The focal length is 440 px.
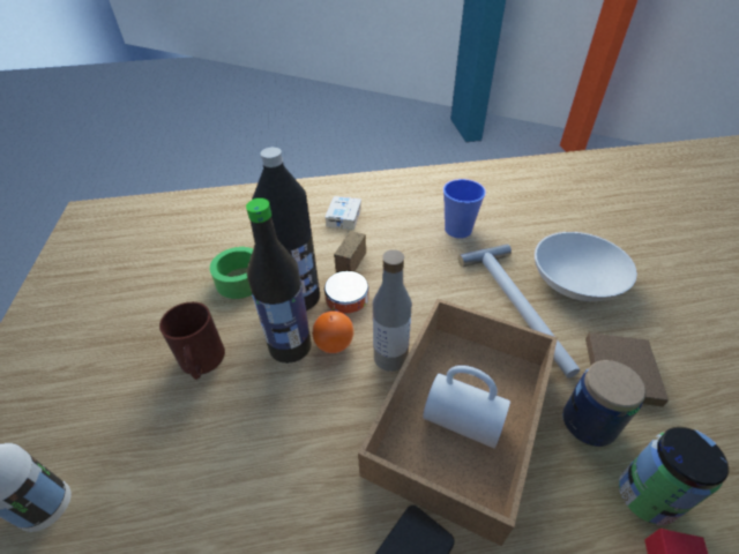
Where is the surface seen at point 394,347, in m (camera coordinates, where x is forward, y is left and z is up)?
(0.700, -0.039, -0.112)

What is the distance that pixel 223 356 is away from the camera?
30.22 inches

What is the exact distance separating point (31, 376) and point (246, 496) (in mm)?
448

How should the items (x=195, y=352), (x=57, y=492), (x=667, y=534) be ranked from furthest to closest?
(x=195, y=352) → (x=57, y=492) → (x=667, y=534)

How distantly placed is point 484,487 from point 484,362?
206mm

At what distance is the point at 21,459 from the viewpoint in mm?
528

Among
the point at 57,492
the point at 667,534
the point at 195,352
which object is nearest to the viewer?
the point at 667,534

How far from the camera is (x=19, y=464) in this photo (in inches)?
20.59

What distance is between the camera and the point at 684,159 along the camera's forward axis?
121.6cm

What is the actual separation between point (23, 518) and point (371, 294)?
1.971 ft

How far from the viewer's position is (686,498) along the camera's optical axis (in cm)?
50.4

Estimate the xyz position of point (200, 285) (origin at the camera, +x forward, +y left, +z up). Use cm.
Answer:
(89.9, 34.3, -1.8)

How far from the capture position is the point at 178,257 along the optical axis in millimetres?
961

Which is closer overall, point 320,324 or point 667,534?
point 667,534

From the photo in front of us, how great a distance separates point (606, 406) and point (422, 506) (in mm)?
276

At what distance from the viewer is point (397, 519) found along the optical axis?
22.88 inches

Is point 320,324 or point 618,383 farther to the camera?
point 320,324

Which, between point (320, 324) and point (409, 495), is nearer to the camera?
point (409, 495)

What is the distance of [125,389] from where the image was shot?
28.69 inches

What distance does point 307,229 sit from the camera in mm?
736

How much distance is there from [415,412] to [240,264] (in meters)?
0.478

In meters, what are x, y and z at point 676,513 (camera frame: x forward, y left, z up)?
(0.534, -0.369, -0.285)

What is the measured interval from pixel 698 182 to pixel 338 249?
0.952 metres
